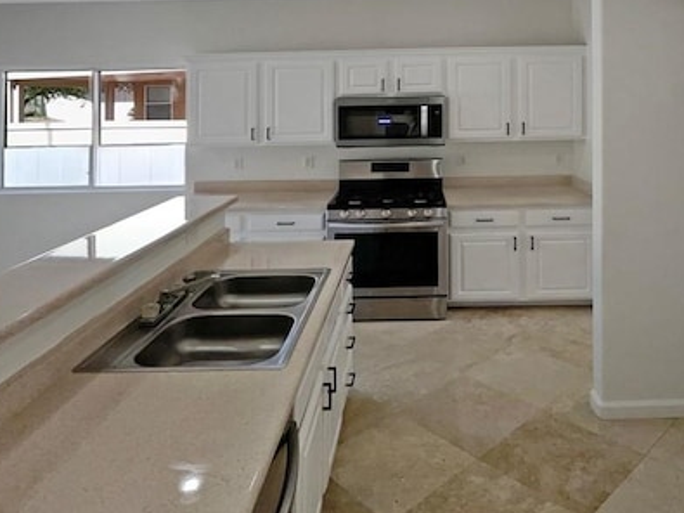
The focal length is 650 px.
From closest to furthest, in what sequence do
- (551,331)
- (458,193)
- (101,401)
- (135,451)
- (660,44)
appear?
(135,451), (101,401), (660,44), (551,331), (458,193)

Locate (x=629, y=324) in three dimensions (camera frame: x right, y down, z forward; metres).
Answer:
(1.45, 0.34, 3.11)

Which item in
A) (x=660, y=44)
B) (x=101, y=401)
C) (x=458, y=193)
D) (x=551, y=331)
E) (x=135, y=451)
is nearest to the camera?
(x=135, y=451)

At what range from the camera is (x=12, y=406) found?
4.47 ft

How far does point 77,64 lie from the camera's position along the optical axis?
649 cm

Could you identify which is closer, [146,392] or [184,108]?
[146,392]

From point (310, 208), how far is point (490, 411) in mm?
2631

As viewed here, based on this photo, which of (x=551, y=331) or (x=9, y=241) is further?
(x=9, y=241)

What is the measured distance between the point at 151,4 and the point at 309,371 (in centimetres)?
539

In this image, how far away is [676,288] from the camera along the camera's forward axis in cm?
308

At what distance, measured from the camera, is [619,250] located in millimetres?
3096

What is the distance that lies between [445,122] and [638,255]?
2.72 m

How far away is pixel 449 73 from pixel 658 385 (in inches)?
131

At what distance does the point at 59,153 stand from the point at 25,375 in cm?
588

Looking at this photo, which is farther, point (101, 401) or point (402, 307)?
point (402, 307)

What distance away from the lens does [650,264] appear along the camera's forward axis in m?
3.09

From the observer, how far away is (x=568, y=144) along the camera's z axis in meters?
5.83

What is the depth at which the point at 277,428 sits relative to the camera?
4.10 ft

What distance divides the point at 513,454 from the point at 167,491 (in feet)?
6.85

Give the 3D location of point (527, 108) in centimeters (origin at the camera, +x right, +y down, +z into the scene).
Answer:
(158, -125, 548)

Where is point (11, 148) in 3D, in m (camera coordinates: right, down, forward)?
(-3.17, -1.02, 6.83)

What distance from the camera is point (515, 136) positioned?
549 centimetres

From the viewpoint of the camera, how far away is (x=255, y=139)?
5.78m
